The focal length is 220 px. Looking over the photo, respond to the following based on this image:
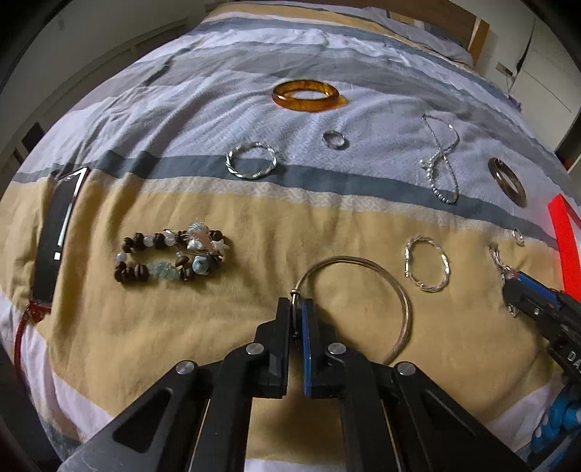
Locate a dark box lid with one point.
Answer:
(55, 240)

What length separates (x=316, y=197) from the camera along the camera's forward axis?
0.147 m

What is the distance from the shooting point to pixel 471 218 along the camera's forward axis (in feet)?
0.491

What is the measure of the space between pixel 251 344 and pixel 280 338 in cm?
1.2

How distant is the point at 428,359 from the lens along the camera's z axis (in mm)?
95

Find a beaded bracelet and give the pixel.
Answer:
(171, 256)

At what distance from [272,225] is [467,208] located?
16.9 cm

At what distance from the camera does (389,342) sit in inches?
4.07

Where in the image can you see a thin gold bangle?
(394, 287)

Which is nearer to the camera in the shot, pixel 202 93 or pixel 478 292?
pixel 478 292

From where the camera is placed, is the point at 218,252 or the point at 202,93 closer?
the point at 218,252

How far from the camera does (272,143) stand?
0.557 ft

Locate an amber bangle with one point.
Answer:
(307, 94)

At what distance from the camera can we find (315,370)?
69 mm

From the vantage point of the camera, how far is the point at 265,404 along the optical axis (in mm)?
91

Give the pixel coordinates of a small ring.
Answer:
[335, 140]

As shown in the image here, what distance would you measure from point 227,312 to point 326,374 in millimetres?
65

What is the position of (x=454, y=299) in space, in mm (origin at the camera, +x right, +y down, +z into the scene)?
(104, 34, 116)

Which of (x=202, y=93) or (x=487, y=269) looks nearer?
(x=487, y=269)

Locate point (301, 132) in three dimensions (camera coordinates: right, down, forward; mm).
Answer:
(6, -101, 179)

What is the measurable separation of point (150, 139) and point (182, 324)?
0.171 metres

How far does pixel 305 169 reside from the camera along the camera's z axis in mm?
159
